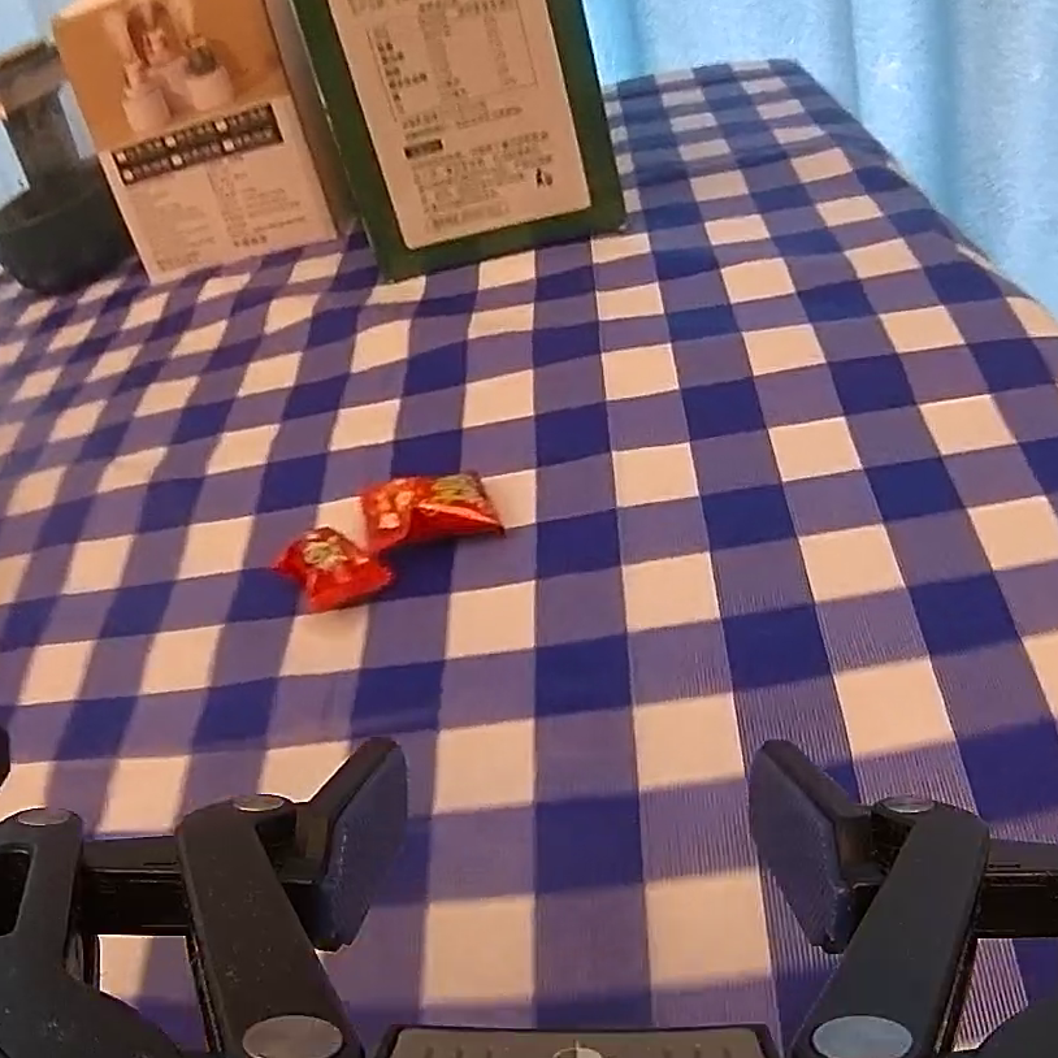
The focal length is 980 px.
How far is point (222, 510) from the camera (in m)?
0.364
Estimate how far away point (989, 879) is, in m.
0.081
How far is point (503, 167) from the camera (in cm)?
43.6
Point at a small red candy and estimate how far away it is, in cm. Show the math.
Location: (335, 569)
Endpoints: (303, 535), (360, 600)
Size in pixels = sqrt((360 - 303)^2 + (600 - 535)^2) = 86 px
Real size: about 2.9 cm
Depth = focal length * real size / size in pixels = 980 * 2.9 / 86 = 33.0 cm
